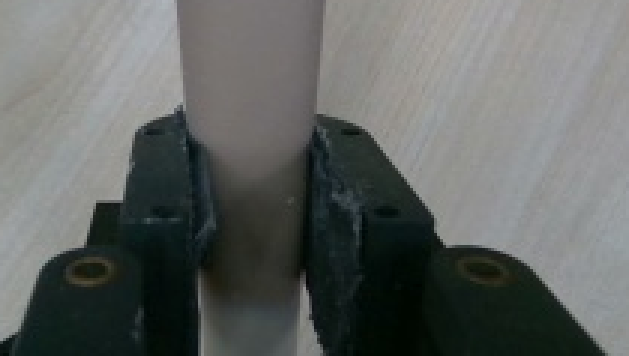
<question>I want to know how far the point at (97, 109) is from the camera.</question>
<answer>~17.5 cm</answer>
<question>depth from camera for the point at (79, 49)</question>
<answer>~17.6 cm</answer>
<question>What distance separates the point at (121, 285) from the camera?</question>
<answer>~6.7 cm</answer>
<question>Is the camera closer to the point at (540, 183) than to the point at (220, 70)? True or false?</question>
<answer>False</answer>
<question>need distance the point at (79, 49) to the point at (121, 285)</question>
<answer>~12.7 cm</answer>
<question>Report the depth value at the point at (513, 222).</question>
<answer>~19.0 cm</answer>
